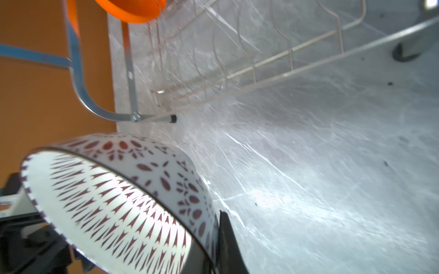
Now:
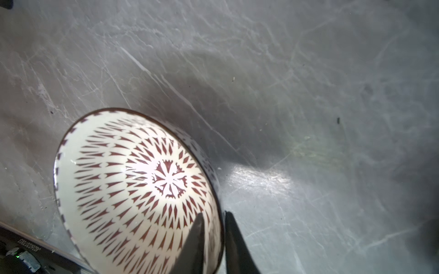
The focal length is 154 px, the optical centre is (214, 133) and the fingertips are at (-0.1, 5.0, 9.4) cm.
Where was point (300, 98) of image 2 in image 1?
[346, 150]
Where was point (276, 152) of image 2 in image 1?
[339, 190]
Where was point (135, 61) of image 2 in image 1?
[233, 139]
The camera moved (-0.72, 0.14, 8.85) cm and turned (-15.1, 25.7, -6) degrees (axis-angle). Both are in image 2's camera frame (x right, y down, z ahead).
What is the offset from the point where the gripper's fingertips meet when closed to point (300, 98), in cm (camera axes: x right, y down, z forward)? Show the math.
Same point in image 1: (346, 150)
Lens distortion: small
Corrected for the turn = (346, 150) rotated by (15.1, -25.7, 6) degrees = (255, 117)
Shift in x = 255 - 300 = -45 px
Pixels from centre = 255 - 214 = 41 px
Depth = (focal length * move right - pixels from centre * move ahead) / shift = (154 * (-0.72) - 41 * 8.85) / (-45) = (-110.88 - 362.85) / (-45) = -473.73 / (-45) = 10.5 cm
Right of the camera ~ 5.9 cm
Down from the camera ~ -2.2 cm
Offset = (right, down, depth) - fingertips = (5.9, -2.2, 10.5) - (-0.1, 5.0, 9.4) = (6.0, -7.2, 1.1) cm
Between the fingers? no
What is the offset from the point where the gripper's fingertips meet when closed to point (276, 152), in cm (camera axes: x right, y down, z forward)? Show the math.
Same point in image 1: (339, 190)
Lens distortion: small
Corrected for the turn = (339, 190) rotated by (15.1, -25.7, 6) degrees = (244, 147)
Shift in x = 244 - 276 = -32 px
Pixels from centre = 244 - 214 = 30 px
Depth = (focal length * move right - pixels from centre * move ahead) / shift = (154 * (-0.72) - 30 * 8.85) / (-32) = (-110.88 - 265.5) / (-32) = -376.38 / (-32) = 11.8 cm
Right of the camera = (x - centre x) * depth / focal length = (276 - 214) * 11.8 / 154 = 4.8 cm
Down from the camera = (y - centre y) * depth / focal length = (152 - 133) * 11.8 / 154 = 1.5 cm
Offset = (right, down, depth) - fingertips = (4.8, 1.5, 11.8) - (-0.1, 5.0, 9.4) = (4.9, -3.5, 2.4) cm
Between the fingers? no
